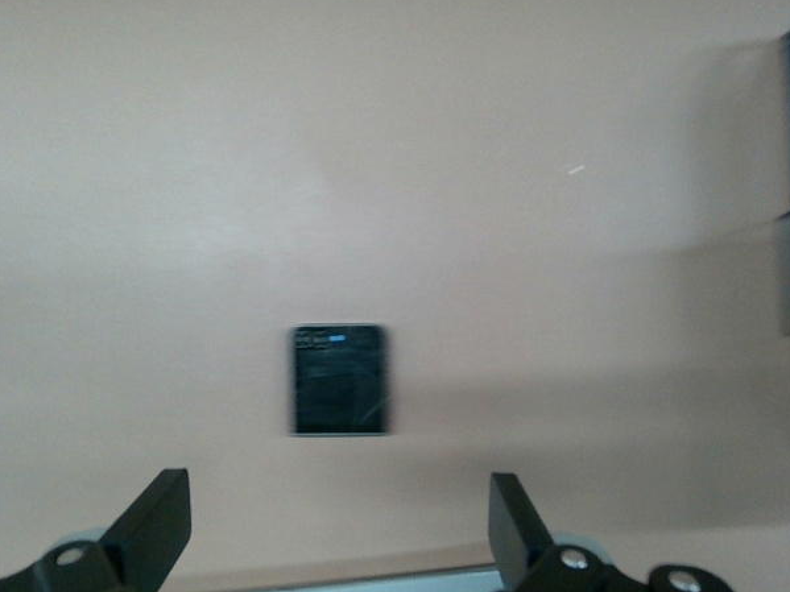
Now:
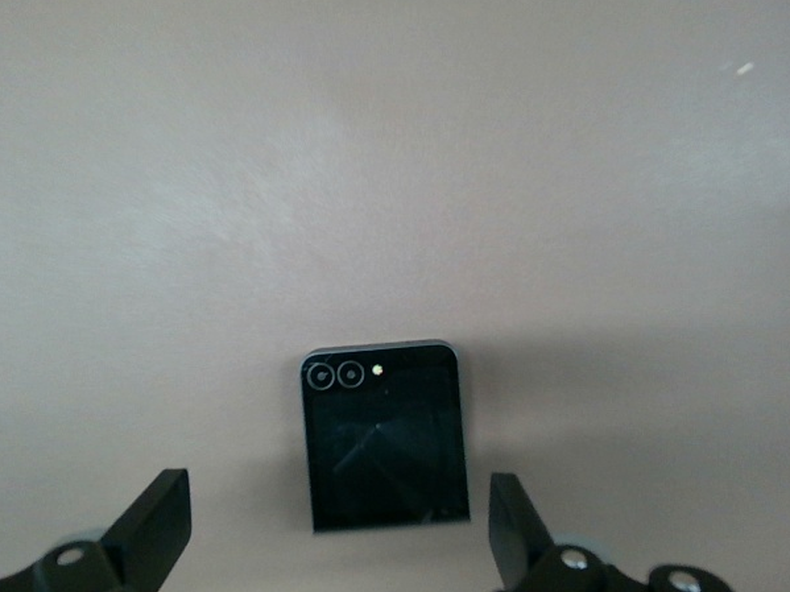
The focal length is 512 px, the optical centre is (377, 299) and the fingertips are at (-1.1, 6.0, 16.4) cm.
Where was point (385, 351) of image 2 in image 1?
[344, 327]
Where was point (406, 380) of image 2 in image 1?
[356, 346]
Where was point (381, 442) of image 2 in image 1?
[339, 382]
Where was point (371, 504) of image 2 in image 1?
[331, 419]
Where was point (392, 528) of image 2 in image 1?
[344, 434]
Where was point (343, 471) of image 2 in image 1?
[315, 398]
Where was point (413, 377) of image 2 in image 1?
[360, 344]
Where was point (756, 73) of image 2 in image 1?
[583, 172]
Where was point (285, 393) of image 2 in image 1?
[280, 350]
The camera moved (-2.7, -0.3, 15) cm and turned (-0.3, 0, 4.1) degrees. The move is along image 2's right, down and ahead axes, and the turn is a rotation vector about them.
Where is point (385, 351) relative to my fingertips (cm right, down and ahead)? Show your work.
Match in image 1: (344, 327)
Lens distortion: small
Corrected for the turn = (344, 327) rotated by (0.3, 0, -4.1) degrees = (346, 327)
Parallax in x = 346 − 385 = -39 px
Pixels from centre = 346 − 377 = -31 px
Depth = (focal length × move right − pixels from centre × move ahead) / parallax = (512 × (-2.7) − (-31) × 15) / (-39) = (-1382.4 − (-465)) / (-39) = -917.4 / (-39) = 23.5 cm
Right of the camera = (x − centre x) × depth / focal length = (385 − 377) × 23.5 / 512 = 0.4 cm
Down from the camera = (y − centre y) × depth / focal length = (351 − 299) × 23.5 / 512 = 2.4 cm
Offset = (right, down, depth) − fingertips = (0.4, 2.4, 23.5) − (-1.1, 6.0, 16.4) = (1.5, -3.6, 7.1) cm
Would closing now pinch that exact spot? no
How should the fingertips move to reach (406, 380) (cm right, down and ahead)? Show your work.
Match in image 1: (356, 346)
Lens distortion: small
Corrected for the turn = (356, 346) rotated by (0.3, 0, -4.1) degrees = (359, 345)
Parallax in x = 359 − 406 = -47 px
Pixels from centre = 359 − 377 = -18 px
Depth = (focal length × move right − pixels from centre × move ahead) / parallax = (512 × (-2.7) − (-18) × 15) / (-47) = (-1382.4 − (-270)) / (-47) = -1112.4 / (-47) = 23.7 cm
Right of the camera = (x − centre x) × depth / focal length = (406 − 377) × 23.7 / 512 = 1.3 cm
Down from the camera = (y − centre y) × depth / focal length = (380 − 299) × 23.7 / 512 = 3.7 cm
Offset = (right, down, depth) − fingertips = (1.3, 3.7, 23.7) − (-1.1, 6.0, 16.4) = (2.4, -2.3, 7.3) cm
Would closing now pinch that exact spot? no
